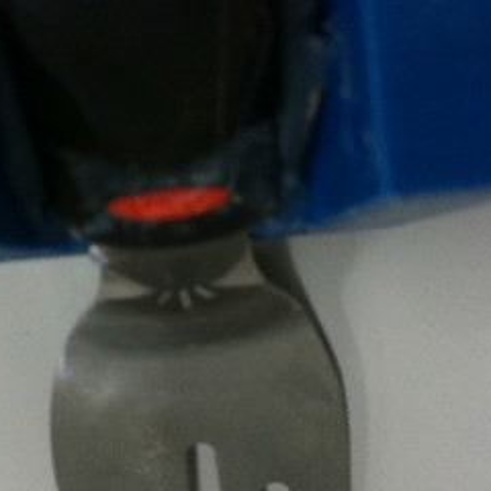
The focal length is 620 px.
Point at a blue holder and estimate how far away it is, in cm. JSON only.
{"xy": [399, 103], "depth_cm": 3.5}
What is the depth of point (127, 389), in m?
0.085
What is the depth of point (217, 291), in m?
0.079
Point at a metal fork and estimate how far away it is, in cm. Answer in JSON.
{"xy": [199, 365], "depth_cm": 8.4}
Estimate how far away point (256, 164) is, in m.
0.048
